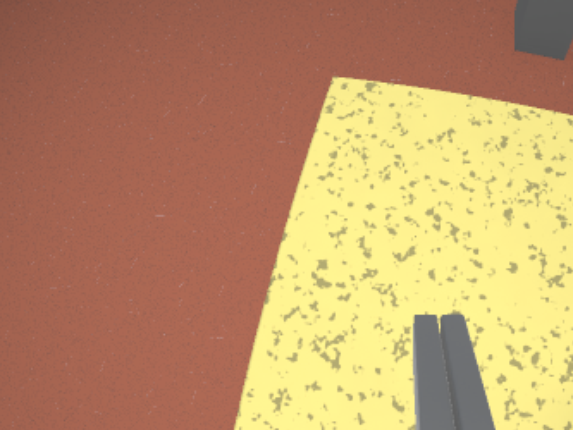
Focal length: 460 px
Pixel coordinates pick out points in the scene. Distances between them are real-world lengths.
Q1. Distance, pixel [563, 344] to pixel [86, 355]? Reply in plain English.
A1. Somewhere around 1.28 m.

Q2. Range to pixel [339, 141]? Reply in plain English.
A2. Its depth is about 0.39 m.

Q3. Now determine: pixel [272, 35] or pixel [563, 344], which is farther from the camera? Reply in plain English.
A3. Pixel [272, 35], it's more distant.

Q4. Please tell me the depth of pixel [104, 178] as seen from the camera. Reply in plain English.
A4. Maybe 1.49 m.

Q5. Calculate the distance from pixel [339, 141] to pixel [61, 212]. Reply in plain English.
A5. ~1.36 m

